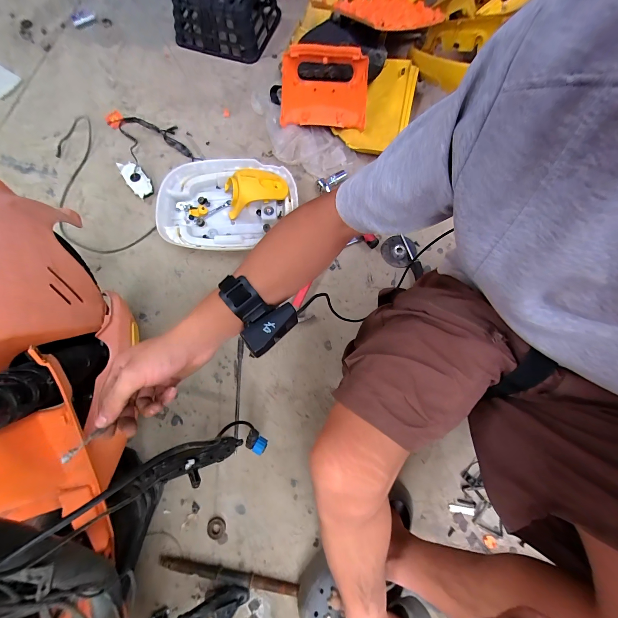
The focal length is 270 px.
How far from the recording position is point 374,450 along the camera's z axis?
0.932 ft

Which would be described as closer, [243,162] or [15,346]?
[15,346]

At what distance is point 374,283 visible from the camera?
67.2 centimetres

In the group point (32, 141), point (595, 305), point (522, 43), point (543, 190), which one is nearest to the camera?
point (522, 43)

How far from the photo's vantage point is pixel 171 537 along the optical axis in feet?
1.736

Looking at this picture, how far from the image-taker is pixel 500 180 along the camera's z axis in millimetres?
184

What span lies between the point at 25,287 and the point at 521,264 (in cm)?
50.5

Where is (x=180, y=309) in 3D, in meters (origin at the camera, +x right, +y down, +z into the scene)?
(-0.320, 0.002, 0.663)

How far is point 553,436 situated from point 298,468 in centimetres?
43.1

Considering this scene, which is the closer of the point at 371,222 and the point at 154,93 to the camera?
the point at 371,222

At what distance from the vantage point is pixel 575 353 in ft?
0.884

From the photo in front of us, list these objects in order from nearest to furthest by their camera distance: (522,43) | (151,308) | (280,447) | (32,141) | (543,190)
(522,43) → (543,190) → (280,447) → (151,308) → (32,141)

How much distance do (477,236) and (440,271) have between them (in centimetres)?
26.6

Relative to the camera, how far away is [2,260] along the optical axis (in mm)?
296

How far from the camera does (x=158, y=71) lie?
86.9 cm

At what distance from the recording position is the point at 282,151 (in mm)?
795

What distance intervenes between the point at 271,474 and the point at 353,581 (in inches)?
9.68

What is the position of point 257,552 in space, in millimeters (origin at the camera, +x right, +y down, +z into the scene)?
(-101, 474, 519)

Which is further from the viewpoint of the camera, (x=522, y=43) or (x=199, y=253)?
(x=199, y=253)

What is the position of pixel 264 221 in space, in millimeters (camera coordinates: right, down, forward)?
(-114, -224, 686)

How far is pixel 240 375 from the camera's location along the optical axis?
0.615 m

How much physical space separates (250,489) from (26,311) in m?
0.492

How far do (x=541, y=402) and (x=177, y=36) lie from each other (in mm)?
1407
